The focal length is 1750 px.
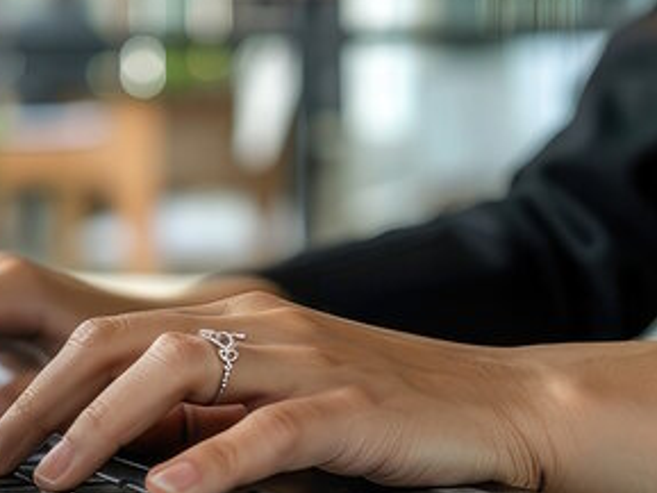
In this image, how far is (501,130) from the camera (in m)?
5.15

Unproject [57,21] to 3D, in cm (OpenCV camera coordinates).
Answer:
(-91, -76, 587)

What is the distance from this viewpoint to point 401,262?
1.18 meters

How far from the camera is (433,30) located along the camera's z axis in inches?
182

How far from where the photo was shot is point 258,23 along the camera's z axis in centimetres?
455

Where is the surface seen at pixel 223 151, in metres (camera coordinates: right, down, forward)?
(-0.34, -0.31, 5.64)

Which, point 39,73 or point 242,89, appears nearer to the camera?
point 39,73

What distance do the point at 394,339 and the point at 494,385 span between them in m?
0.05

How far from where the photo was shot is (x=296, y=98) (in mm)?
4603

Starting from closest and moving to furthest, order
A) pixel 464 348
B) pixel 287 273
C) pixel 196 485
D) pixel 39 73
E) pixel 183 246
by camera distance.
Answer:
1. pixel 196 485
2. pixel 464 348
3. pixel 287 273
4. pixel 39 73
5. pixel 183 246

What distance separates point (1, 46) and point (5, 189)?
4.34 feet

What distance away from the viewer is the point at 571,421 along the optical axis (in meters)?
0.64

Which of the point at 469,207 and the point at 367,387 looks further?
the point at 469,207

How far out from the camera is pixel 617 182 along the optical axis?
51.8 inches

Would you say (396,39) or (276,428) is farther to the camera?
(396,39)

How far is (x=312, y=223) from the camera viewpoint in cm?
481

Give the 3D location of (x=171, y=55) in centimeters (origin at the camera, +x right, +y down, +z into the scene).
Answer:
(-48, -59, 538)

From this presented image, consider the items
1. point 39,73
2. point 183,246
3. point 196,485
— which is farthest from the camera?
point 183,246

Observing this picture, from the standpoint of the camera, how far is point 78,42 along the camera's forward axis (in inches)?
173

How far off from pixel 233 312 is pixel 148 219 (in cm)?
488

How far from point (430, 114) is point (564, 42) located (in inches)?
20.4

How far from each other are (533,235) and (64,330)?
456 millimetres

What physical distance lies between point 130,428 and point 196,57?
4.94 m
